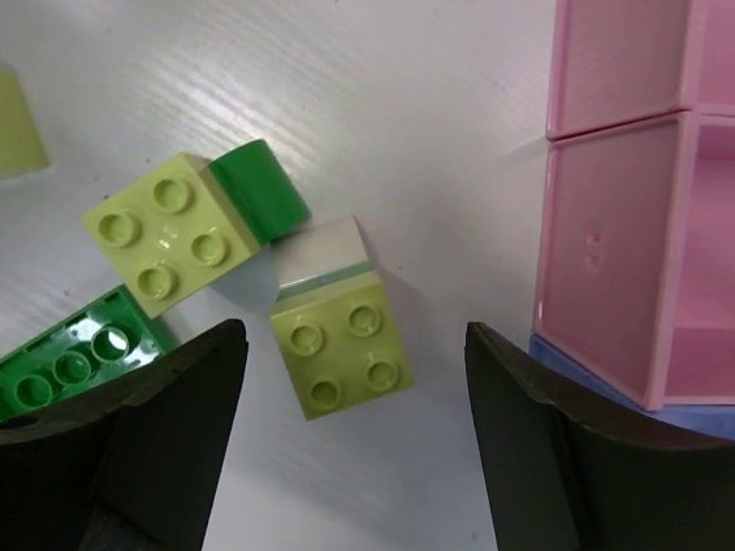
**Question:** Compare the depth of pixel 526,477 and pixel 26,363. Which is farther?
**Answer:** Pixel 26,363

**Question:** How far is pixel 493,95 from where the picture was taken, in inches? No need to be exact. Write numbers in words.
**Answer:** Seven inches

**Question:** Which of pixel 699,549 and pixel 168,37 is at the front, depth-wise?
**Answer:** Pixel 699,549

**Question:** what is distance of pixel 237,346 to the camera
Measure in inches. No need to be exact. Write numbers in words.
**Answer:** Six inches

